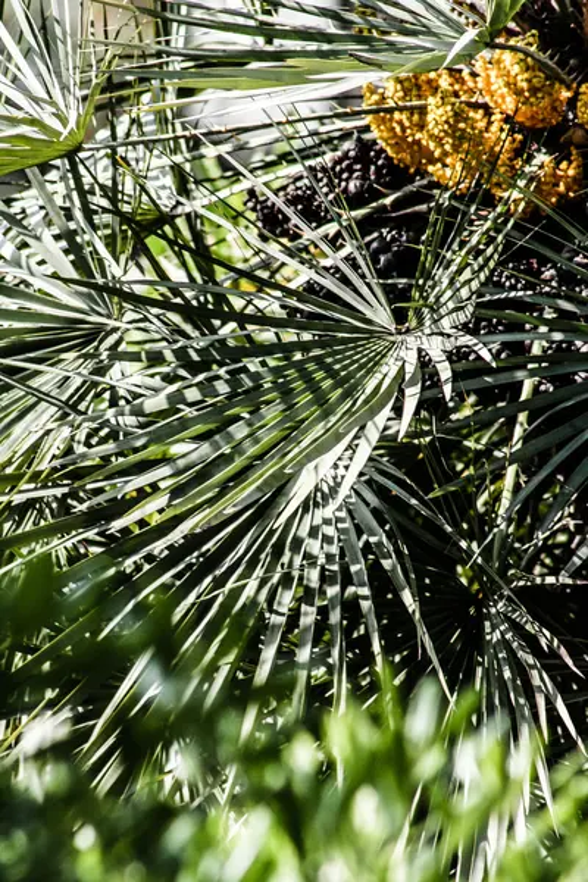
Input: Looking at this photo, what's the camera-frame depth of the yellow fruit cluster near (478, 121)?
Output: That's 1.30 metres.
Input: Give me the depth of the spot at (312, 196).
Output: Maybe 1.43 metres.
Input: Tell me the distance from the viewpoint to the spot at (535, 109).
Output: The spot at (535, 109) sits about 1.27 metres away.
